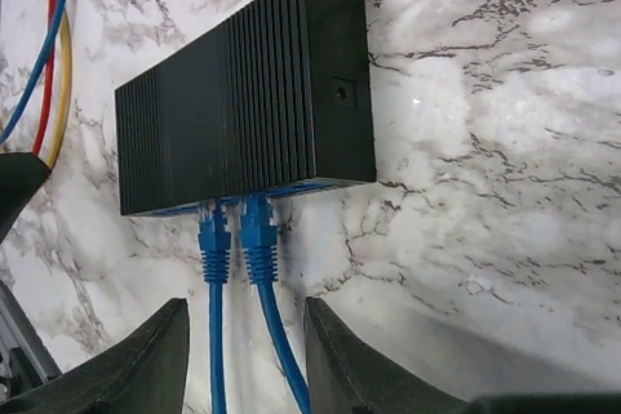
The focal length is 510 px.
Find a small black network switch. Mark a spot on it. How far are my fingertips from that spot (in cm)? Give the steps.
Where the fingertips would meet: at (246, 309), depth ≈ 14.9 cm
Small black network switch: at (258, 107), depth ≈ 17.2 cm
Ahead = object depth - fingertip depth = 17.2 - 14.9 = 2.3 cm
Right of the fingertips ≈ 0.3 cm
Down from the fingertips ≈ -6.5 cm
Total distance = sqrt(ahead^2 + right^2 + down^2) = sqrt(2.3^2 + 0.3^2 + (-6.5)^2) = 6.9 cm
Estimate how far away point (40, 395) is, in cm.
8.0
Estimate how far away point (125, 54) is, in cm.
30.8
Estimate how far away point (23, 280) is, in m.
0.499
